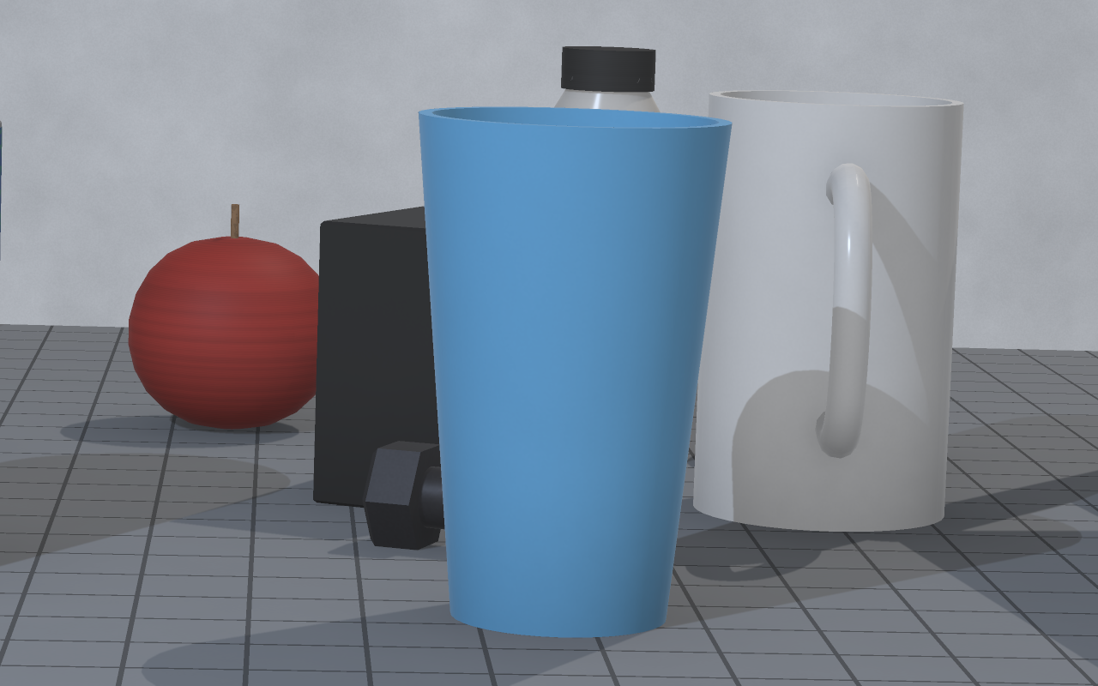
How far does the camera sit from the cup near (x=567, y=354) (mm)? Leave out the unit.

790

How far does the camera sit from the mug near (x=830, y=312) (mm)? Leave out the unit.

945

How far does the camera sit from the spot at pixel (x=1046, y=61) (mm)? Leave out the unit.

1558

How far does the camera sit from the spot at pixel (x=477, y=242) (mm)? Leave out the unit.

792

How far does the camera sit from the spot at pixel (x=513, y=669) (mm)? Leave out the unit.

769

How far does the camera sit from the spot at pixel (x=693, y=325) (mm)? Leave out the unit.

806

